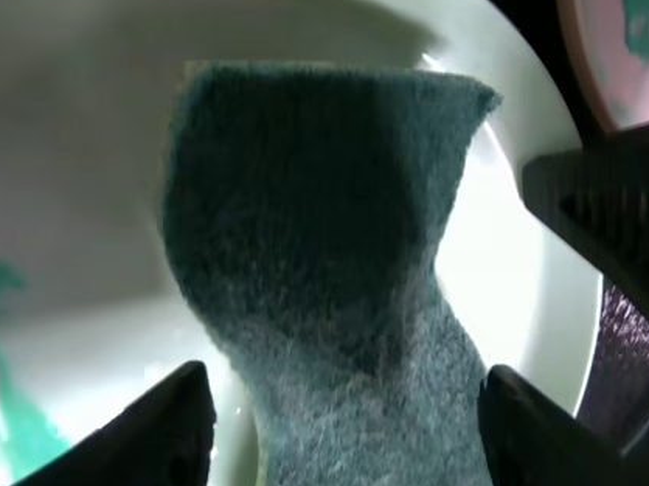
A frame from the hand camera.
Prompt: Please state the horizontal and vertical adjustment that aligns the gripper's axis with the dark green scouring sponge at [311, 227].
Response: 5 millimetres to the left and 30 millimetres up.

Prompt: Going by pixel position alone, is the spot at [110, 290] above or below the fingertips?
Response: Above.

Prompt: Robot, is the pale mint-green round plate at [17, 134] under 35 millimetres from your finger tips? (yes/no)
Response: No.

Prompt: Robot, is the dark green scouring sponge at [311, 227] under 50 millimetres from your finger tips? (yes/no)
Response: Yes.

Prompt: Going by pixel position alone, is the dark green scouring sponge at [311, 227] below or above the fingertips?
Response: Above.

